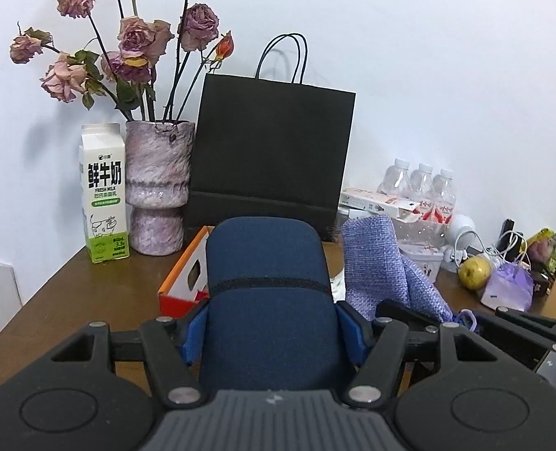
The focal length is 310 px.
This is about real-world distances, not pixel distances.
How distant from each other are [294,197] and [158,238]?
0.250 m

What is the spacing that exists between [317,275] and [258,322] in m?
0.042

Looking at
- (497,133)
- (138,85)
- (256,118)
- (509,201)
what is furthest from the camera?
(509,201)

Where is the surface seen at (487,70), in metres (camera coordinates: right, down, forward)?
(0.514, -0.382, 0.554)

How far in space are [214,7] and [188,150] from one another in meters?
0.309

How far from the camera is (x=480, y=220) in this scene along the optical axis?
0.683 meters

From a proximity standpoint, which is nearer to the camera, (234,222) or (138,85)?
(234,222)

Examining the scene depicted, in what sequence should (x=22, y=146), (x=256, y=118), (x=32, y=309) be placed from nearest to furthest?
(x=32, y=309)
(x=256, y=118)
(x=22, y=146)

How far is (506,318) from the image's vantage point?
143 mm

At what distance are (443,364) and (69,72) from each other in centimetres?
48.1

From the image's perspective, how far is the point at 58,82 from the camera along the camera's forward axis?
0.308m

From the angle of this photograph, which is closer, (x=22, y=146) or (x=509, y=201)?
(x=22, y=146)

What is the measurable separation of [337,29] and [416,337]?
616mm

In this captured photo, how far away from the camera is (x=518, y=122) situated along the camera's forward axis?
59.9 cm

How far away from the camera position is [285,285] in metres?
0.137

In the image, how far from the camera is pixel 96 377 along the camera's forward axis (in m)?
0.057

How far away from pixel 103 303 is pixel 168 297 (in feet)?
0.498

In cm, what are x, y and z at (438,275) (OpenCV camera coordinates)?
(35.7, 10.9, 61.1)

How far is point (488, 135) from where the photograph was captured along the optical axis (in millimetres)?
610

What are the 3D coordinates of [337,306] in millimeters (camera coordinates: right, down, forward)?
(28, 38, 138)

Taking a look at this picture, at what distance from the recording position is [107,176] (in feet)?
1.433

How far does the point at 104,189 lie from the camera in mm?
440

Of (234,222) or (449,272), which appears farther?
(449,272)
